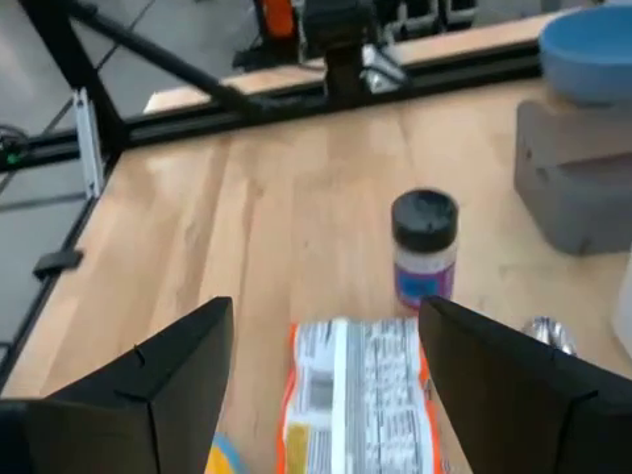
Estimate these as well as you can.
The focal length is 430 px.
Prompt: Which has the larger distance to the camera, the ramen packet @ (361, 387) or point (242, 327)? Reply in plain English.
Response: Point (242, 327) is the more distant one.

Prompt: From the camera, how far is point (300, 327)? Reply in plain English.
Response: About 13.4 inches from the camera.

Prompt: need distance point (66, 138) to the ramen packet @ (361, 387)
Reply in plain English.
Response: Best guess: 25.6 inches.

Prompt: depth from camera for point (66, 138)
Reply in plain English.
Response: Looks like 26.7 inches.

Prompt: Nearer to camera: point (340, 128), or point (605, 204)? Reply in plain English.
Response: Point (605, 204) sits closer.

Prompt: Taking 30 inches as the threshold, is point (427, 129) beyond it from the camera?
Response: Nope

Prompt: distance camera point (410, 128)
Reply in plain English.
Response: That's 22.0 inches.

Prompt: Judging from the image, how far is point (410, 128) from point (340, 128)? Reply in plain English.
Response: 3.6 inches

